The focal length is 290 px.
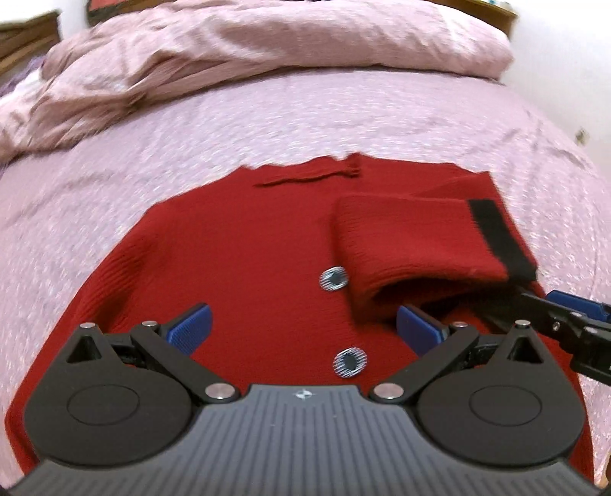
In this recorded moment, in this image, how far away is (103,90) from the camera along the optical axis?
0.431m

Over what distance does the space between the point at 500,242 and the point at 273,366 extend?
23.0cm

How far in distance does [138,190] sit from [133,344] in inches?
12.83

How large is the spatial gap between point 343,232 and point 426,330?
15.6 cm

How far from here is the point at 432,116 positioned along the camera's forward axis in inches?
17.70

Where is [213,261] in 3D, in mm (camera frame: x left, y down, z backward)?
(85, 20, -256)

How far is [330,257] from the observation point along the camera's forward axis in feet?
0.845

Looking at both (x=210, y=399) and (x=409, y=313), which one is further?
(x=409, y=313)

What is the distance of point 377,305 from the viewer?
0.208 metres

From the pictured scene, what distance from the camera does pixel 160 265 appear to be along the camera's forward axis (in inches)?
9.73

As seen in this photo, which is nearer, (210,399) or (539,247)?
(210,399)

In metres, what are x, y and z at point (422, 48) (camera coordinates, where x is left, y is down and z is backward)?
(-0.292, -0.477, -0.550)

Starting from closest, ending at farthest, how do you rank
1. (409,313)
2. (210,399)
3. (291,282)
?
1. (210,399)
2. (409,313)
3. (291,282)

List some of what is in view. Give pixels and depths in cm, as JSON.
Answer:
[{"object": "red cardigan", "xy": [237, 244], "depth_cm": 26.8}, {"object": "bed", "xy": [267, 122], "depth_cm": 43.1}, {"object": "rumpled duvet", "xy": [229, 50], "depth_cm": 47.8}]

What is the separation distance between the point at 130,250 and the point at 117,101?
0.453m

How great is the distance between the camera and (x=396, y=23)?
52.6 centimetres

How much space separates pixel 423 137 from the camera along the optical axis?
0.399m

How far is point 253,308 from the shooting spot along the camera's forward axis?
8.95 inches
